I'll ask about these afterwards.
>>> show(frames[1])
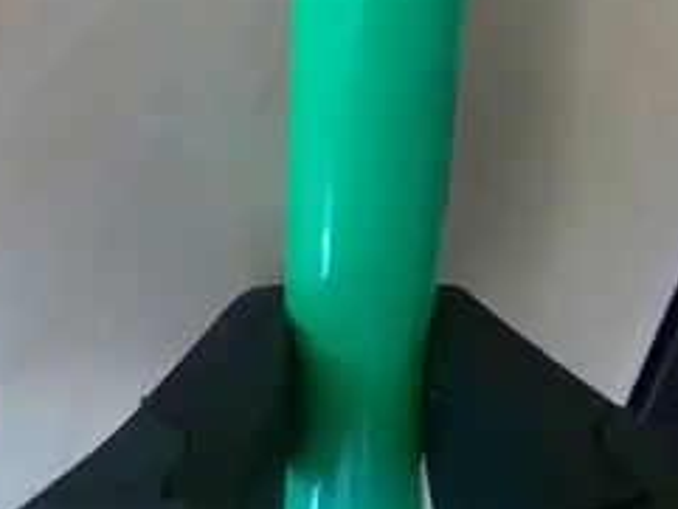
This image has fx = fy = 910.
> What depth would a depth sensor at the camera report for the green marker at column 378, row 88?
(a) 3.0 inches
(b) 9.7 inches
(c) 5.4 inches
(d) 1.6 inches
(a) 3.0 inches
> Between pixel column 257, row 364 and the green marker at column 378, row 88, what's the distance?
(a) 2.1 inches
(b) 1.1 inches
(b) 1.1 inches
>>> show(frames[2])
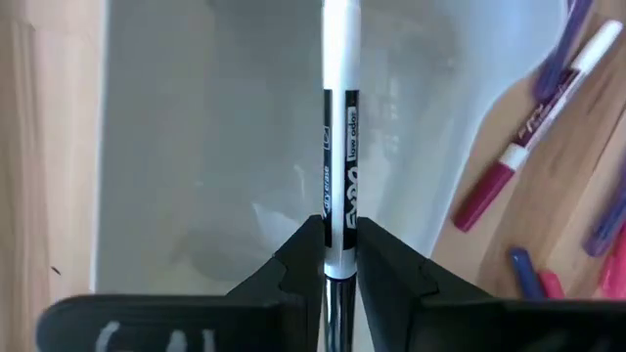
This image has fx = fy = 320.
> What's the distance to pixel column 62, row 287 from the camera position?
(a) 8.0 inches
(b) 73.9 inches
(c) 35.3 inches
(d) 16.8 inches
(a) 8.0 inches
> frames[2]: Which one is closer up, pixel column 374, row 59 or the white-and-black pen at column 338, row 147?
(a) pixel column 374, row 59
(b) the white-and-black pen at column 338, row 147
(b) the white-and-black pen at column 338, row 147
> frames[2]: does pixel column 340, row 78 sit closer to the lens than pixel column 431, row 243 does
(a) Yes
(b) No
(a) Yes
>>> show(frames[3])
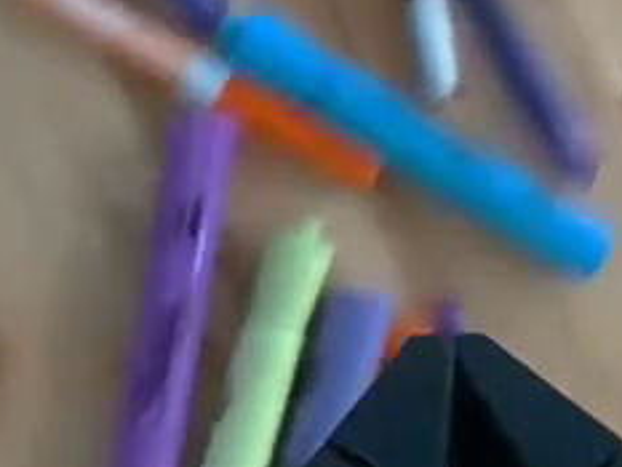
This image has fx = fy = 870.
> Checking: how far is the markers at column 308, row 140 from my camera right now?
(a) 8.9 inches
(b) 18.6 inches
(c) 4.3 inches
(a) 8.9 inches
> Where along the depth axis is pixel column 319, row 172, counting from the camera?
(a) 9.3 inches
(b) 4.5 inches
(a) 9.3 inches
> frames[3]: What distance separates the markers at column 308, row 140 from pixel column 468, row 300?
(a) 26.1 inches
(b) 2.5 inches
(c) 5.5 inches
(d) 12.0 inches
(b) 2.5 inches
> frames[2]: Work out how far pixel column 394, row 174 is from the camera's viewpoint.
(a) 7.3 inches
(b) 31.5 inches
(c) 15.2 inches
(a) 7.3 inches
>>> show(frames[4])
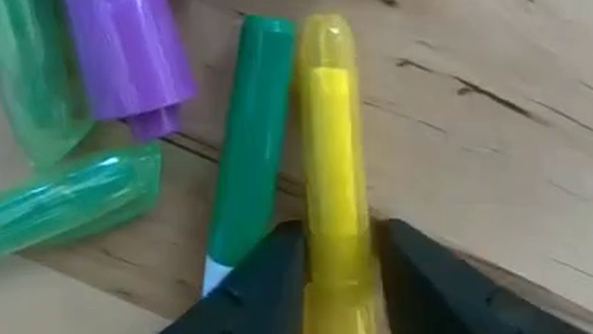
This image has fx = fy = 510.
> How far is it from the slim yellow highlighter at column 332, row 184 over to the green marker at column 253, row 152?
0.6 inches.
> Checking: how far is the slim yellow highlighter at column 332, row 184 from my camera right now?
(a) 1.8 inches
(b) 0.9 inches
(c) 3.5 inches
(c) 3.5 inches
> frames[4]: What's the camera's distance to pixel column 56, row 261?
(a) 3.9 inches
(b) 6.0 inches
(a) 3.9 inches
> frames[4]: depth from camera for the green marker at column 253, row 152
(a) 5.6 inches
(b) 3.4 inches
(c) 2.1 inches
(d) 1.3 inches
(b) 3.4 inches
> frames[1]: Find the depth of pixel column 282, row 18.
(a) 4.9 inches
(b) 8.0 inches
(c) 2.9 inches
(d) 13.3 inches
(c) 2.9 inches
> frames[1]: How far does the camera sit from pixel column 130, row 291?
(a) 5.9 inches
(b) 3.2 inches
(b) 3.2 inches
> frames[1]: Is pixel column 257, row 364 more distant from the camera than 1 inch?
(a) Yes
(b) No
(a) Yes
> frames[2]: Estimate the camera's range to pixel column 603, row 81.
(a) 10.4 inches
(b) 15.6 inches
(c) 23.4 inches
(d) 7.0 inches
(d) 7.0 inches
